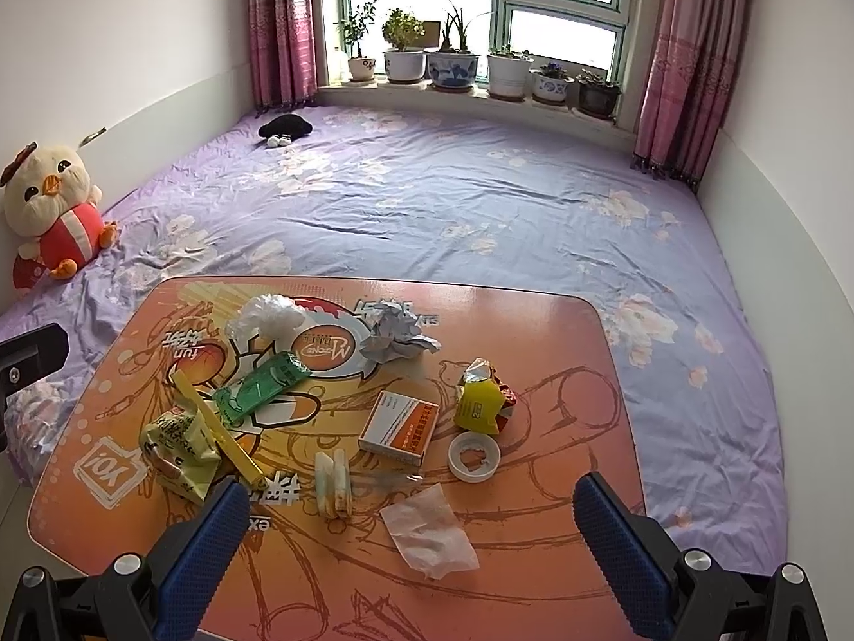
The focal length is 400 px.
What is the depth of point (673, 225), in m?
1.040
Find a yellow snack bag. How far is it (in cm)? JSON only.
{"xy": [178, 443], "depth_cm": 26.9}
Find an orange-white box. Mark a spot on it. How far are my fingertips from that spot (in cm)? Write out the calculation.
Where the fingertips would meet: at (418, 477), depth ≈ 12.9 cm
Orange-white box: at (400, 427), depth ≈ 30.1 cm
Forward = object depth - fingertip depth = 30.1 - 12.9 = 17.2 cm
Right of the fingertips ≈ -1.2 cm
Down from the fingertips ≈ 0.9 cm
Total distance = sqrt(forward^2 + right^2 + down^2) = sqrt(17.2^2 + (-1.2)^2 + 0.9^2) = 17.3 cm
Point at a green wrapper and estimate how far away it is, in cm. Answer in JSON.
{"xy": [262, 389], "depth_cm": 33.6}
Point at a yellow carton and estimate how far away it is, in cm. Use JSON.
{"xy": [480, 398], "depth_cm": 30.0}
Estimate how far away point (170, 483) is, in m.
0.263
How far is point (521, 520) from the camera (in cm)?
26.8
